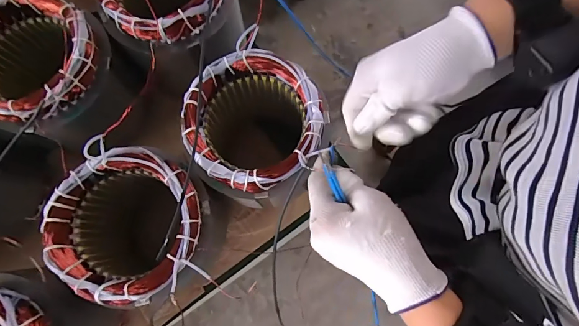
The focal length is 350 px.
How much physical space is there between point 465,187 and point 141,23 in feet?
1.257

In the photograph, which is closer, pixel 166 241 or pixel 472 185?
pixel 166 241

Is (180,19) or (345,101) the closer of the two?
(345,101)

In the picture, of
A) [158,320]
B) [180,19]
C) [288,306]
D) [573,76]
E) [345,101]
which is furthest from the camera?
[288,306]

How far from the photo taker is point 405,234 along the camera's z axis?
24.7cm

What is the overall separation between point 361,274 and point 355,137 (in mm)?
115

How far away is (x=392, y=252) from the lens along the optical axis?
9.57 inches

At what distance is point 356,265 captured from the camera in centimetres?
26.5

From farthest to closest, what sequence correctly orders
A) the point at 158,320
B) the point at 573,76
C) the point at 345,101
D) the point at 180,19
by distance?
1. the point at 158,320
2. the point at 180,19
3. the point at 345,101
4. the point at 573,76

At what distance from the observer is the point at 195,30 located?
38.0 cm

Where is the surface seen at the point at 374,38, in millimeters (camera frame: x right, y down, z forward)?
(361, -529, 1474)

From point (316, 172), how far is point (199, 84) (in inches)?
5.90

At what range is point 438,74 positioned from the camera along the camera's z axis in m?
0.262

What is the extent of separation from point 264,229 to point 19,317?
0.881 feet

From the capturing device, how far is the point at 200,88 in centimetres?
34.2

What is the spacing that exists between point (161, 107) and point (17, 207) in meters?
0.228

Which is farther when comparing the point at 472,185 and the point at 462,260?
the point at 472,185

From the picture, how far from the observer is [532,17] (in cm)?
24.8

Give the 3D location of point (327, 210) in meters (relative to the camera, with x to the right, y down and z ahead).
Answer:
(0.029, 0.036, 0.264)

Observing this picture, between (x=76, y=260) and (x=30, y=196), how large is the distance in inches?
8.33

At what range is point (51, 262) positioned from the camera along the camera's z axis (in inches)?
12.07

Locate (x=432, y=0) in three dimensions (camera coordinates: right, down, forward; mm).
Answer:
(667, -760, 1622)

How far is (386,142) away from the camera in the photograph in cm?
30.2
